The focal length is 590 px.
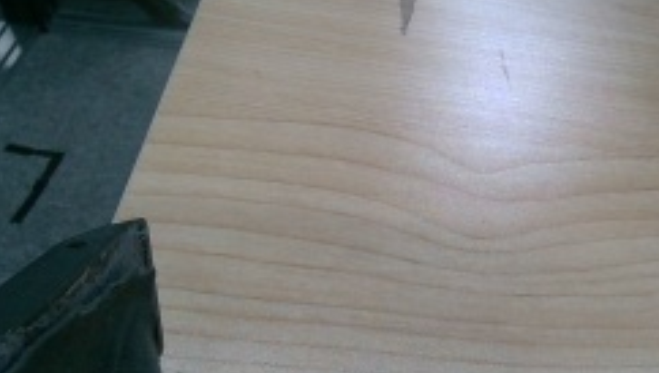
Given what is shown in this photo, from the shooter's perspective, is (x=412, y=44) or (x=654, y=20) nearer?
(x=412, y=44)

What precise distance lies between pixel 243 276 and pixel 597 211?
9.7cm

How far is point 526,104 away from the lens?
0.19 m

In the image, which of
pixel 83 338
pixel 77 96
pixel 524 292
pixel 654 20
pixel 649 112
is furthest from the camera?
pixel 77 96

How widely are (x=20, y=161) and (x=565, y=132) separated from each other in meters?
1.06

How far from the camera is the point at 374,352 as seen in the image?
12.2 centimetres

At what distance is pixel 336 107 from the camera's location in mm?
176

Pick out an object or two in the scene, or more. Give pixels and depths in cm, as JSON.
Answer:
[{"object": "counter", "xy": [464, 151], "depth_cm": 16.9}]

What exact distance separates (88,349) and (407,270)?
8.2 cm

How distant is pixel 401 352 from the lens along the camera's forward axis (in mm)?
122

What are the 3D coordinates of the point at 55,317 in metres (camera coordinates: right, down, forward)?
(-0.029, 0.014, 0.065)

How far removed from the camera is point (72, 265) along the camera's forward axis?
7.2 centimetres

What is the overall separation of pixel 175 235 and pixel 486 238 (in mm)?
75

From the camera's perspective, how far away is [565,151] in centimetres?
17.4

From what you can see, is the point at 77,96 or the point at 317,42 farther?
the point at 77,96

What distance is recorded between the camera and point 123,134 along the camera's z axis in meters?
1.12

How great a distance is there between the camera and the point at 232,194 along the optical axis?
0.490 feet

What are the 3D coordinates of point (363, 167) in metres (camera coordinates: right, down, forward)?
(0.010, -0.005, 0.160)
